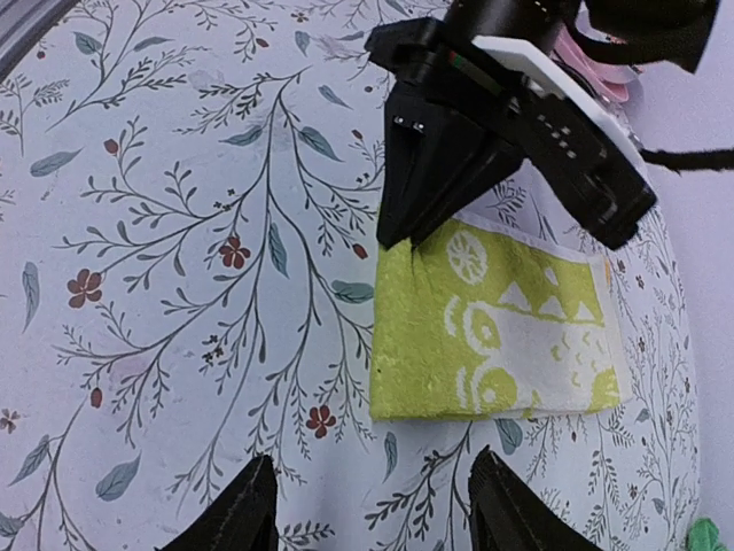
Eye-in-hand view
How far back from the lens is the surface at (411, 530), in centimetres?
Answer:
Approx. 16.4 centimetres.
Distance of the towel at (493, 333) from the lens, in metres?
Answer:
Approx. 0.206 metres.
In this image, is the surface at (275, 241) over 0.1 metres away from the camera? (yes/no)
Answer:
Yes.
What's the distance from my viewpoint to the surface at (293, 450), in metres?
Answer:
Approx. 0.158 metres.
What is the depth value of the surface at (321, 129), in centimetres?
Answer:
Approx. 23.0 centimetres.
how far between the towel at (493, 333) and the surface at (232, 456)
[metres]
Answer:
Approx. 0.146 metres.
